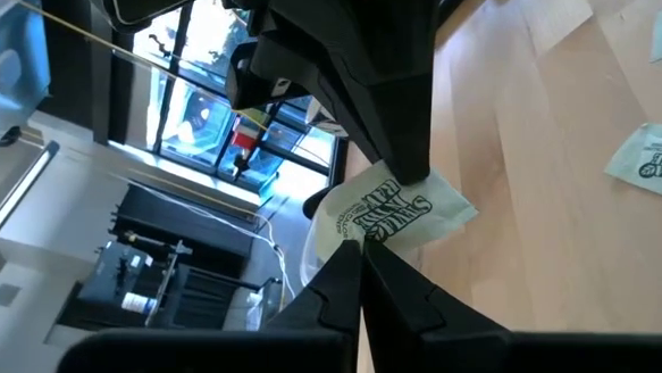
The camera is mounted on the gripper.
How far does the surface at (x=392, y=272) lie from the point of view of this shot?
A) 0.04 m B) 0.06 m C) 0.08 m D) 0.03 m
C
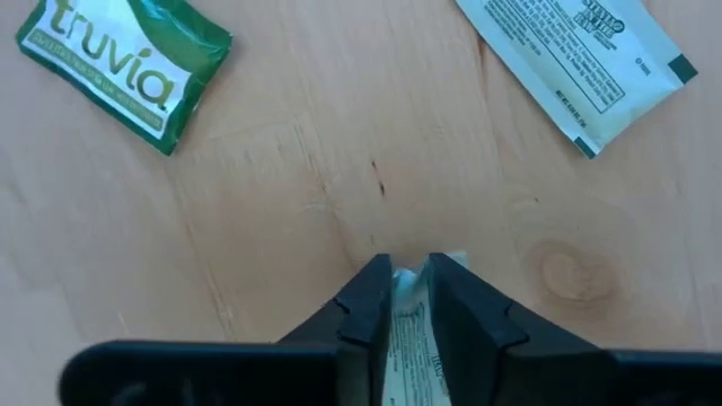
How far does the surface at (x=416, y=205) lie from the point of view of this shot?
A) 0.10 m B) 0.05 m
A
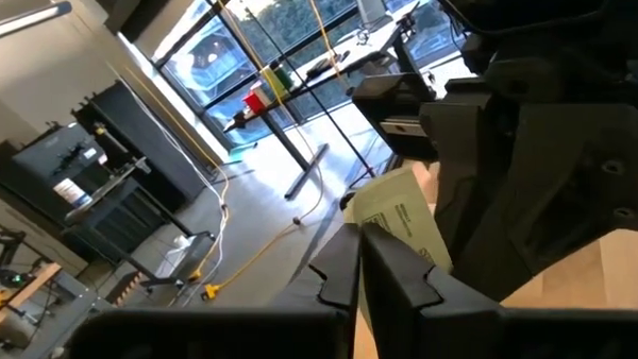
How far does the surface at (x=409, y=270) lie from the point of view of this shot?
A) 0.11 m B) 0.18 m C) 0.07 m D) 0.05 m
C
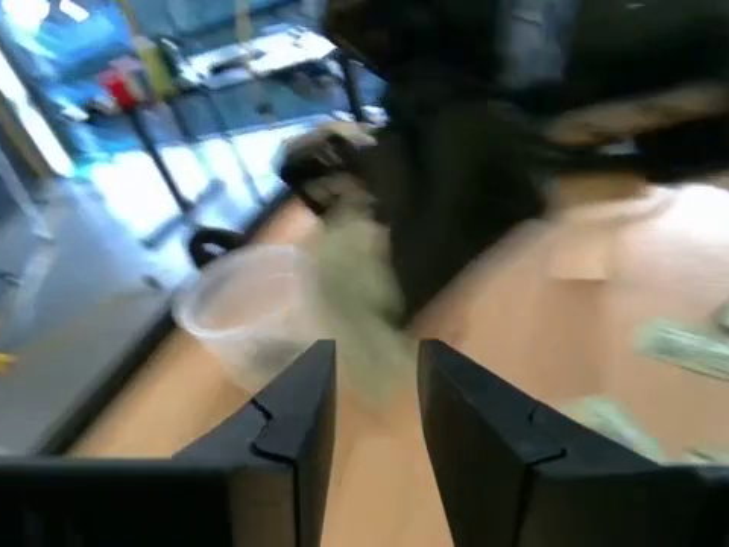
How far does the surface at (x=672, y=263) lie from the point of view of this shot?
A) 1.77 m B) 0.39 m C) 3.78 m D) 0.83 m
B
